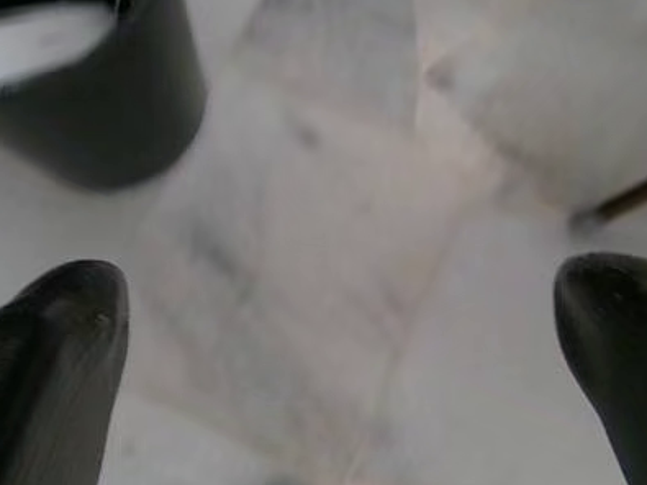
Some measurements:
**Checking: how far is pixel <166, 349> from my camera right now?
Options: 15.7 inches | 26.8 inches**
26.8 inches

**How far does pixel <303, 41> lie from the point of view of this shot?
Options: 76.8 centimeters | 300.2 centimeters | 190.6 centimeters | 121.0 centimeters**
76.8 centimeters

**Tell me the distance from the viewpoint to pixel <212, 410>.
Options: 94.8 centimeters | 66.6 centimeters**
66.6 centimeters

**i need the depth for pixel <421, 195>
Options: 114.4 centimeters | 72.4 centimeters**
72.4 centimeters

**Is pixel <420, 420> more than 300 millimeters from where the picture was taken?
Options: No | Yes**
Yes

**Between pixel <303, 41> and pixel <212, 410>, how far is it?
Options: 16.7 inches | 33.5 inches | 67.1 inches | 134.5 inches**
16.7 inches

